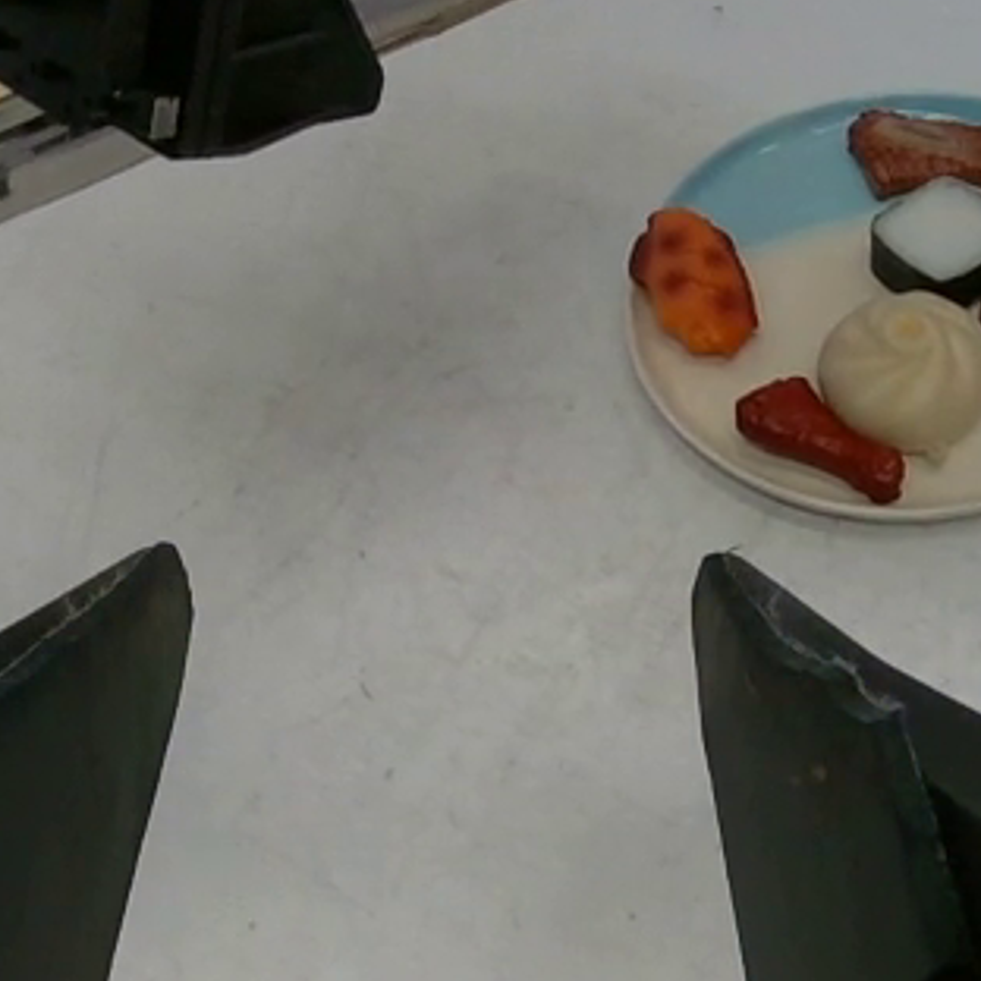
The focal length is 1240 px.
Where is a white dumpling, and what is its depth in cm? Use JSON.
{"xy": [910, 366], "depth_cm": 41.4}
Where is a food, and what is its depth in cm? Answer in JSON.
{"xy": [687, 268], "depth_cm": 47.9}
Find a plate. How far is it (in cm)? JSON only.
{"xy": [784, 190], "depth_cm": 51.8}
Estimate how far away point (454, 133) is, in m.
0.601
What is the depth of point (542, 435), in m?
0.488
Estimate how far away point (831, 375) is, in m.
0.433
